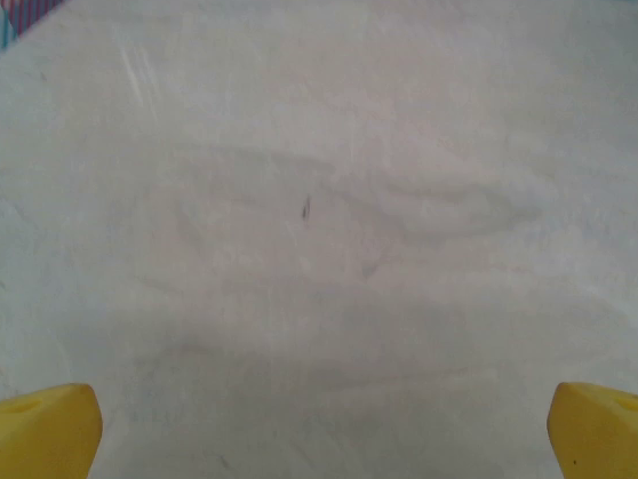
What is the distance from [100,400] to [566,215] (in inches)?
8.03

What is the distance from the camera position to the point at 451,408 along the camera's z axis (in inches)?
5.88

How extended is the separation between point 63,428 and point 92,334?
92 mm

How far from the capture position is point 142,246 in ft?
0.625

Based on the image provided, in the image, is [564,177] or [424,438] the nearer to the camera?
[424,438]

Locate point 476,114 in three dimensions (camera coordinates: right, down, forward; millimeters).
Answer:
(87, -69, 247)

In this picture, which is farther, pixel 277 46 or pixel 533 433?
pixel 277 46

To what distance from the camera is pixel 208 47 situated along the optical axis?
11.38 inches

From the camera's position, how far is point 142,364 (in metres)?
0.159

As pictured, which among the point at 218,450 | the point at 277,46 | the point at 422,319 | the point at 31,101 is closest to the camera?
the point at 218,450

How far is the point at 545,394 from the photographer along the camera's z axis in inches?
5.99

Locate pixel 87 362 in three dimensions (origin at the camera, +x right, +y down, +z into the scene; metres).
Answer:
(-0.083, 0.044, 0.159)

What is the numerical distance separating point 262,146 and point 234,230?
0.055m

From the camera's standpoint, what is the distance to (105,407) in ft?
0.490

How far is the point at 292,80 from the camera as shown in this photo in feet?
0.874

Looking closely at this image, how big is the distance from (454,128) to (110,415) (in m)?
0.206

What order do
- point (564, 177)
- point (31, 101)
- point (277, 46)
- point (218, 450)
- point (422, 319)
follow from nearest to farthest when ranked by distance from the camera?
point (218, 450) < point (422, 319) < point (564, 177) < point (31, 101) < point (277, 46)

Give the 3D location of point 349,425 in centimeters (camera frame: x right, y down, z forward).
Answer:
(1.0, 6.1, 14.6)

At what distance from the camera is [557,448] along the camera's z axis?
0.091 m

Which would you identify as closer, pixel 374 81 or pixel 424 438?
pixel 424 438

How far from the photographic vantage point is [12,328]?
167 millimetres
